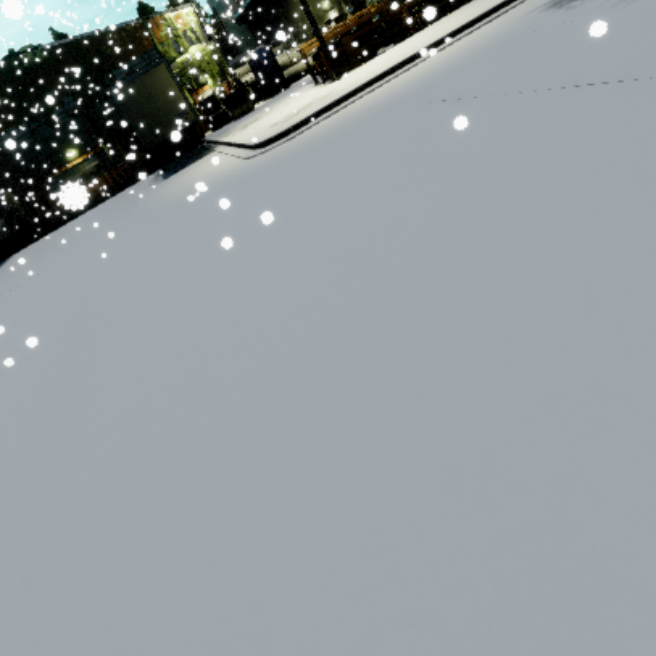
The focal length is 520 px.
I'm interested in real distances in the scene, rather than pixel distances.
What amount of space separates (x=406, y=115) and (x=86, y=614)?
9111mm

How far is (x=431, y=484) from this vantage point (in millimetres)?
2634

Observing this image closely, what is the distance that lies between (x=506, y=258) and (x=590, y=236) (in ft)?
1.81

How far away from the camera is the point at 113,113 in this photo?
3233 cm

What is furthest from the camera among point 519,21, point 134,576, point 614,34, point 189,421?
point 519,21

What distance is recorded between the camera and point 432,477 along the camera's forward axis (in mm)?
2661

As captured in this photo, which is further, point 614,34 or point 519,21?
point 519,21

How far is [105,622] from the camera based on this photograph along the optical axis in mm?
2814

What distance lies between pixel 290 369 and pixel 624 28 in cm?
750

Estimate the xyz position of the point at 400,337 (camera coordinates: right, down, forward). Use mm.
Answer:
(495, 47, 3739)

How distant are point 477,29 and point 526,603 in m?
15.9

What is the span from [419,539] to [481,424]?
678 mm

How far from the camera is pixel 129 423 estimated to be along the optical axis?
451 centimetres

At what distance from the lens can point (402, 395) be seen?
3.24 metres

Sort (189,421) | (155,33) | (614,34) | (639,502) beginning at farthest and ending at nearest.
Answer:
(155,33) → (614,34) → (189,421) → (639,502)

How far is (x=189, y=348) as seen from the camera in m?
5.23

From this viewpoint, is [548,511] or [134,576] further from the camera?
[134,576]

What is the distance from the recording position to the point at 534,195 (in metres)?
4.54

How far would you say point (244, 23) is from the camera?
45053 millimetres

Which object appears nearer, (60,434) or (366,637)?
(366,637)

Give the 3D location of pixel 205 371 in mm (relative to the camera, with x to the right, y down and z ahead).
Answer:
(-1127, 376, 4665)

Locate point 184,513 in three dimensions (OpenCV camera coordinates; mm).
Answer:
(-893, 1118, 3231)

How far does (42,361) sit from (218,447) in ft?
16.5
